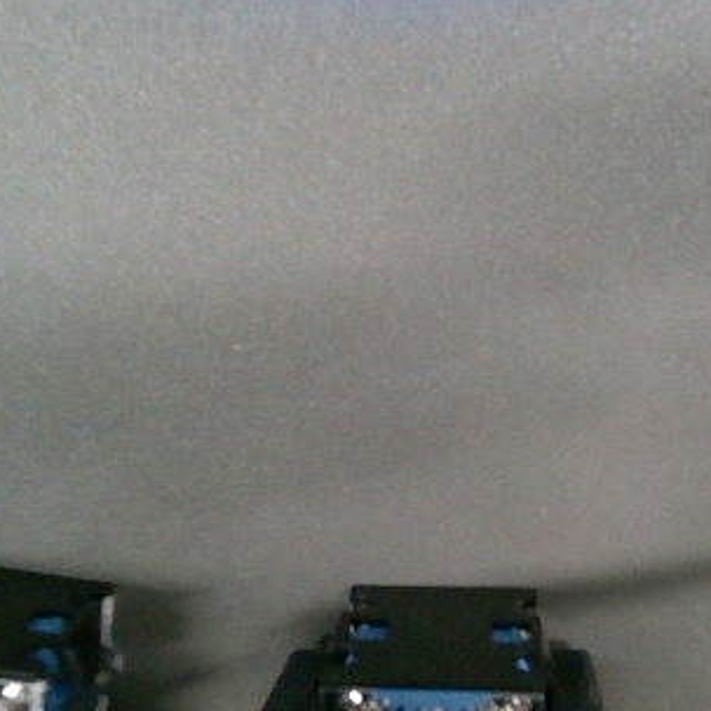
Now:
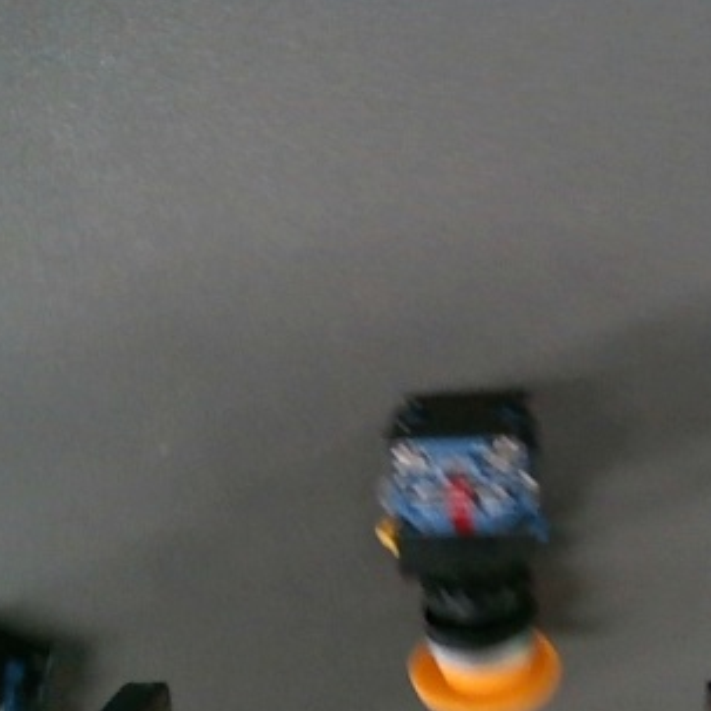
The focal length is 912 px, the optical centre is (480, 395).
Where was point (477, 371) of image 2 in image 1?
[44, 541]
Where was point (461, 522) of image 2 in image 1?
out of view
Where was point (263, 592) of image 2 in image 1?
out of view
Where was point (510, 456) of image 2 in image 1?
[27, 701]
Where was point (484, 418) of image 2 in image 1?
[17, 625]
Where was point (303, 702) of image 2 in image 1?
out of view
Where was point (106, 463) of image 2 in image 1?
out of view
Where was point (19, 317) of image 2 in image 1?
out of view
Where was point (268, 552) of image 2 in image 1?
out of view
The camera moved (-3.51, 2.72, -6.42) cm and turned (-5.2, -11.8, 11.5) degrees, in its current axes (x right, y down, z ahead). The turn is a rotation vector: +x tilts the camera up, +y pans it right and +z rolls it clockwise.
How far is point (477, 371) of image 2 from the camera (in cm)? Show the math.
Same point in image 1: (44, 541)
Lens distortion: small
With the camera's turn undone = (44, 541) rotated by (5.2, 11.8, -11.5) degrees = (286, 509)
Disparity in x = 286 − 477 = -191 px
Pixels from centre = 286 − 480 = -194 px
Depth = (focal length × move right − pixels from centre × move ahead) ÷ disparity = (912 × (-3.51) − (-194) × (-6.42)) ÷ (-191) = (-3201.12 − 1245.48) ÷ (-191) = -4446.6 ÷ (-191) = 23.3 cm
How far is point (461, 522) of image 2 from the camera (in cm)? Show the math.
Same point in image 1: out of view, so can't triangulate
Estimated depth ≈ 21.3 cm
